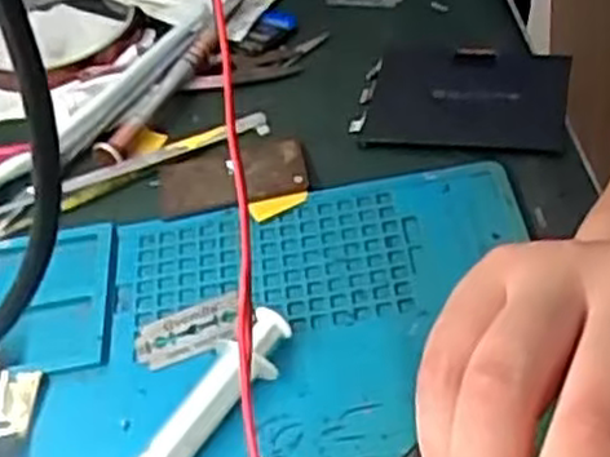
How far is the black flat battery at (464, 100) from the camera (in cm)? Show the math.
Edge pixels: (364, 95), (567, 104)
Actual span: about 9.1 cm
Span in the image = sqrt((567 - 364)^2 + (104 - 95)^2) = 203 px
Focal length: about 920 px
Depth = focal length * actual span / span in the image = 920 * 9.1 / 203 = 41.2 cm
